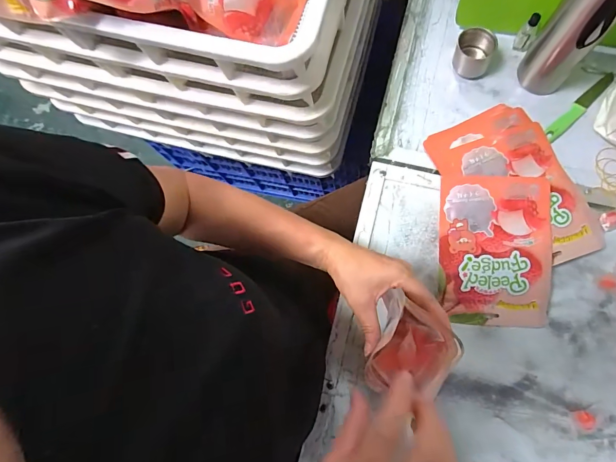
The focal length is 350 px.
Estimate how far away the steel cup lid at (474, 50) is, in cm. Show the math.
Edges: (475, 27), (474, 80)
Real size ~ 8.8 cm
Size in pixels = sqrt((475 - 474)**2 + (80 - 27)**2) = 53 px
Distance from the camera = focal length * real size / size in pixels = 350 * 8.8 / 53 = 58.1 cm
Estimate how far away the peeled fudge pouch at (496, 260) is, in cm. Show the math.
Edges: (495, 177), (495, 326)
Real size ~ 22.0 cm
Size in pixels = 326 - 177 = 149 px
Distance from the camera = focal length * real size / size in pixels = 350 * 22.0 / 149 = 51.7 cm
